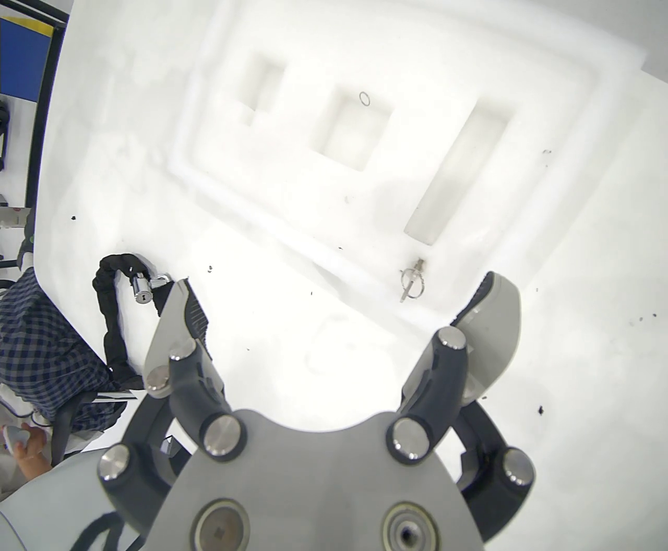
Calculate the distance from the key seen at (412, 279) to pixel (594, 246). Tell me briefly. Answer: Looks like 13.2 centimetres.
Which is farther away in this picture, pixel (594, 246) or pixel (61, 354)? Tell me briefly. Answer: It would be pixel (61, 354).
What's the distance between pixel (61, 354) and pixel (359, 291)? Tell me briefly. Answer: approx 65.8 centimetres
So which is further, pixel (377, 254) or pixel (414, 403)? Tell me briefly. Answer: It's pixel (377, 254).
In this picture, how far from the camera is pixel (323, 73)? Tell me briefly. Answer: Around 19.1 centimetres.
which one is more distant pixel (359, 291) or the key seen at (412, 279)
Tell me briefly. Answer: Pixel (359, 291) is the farther one.
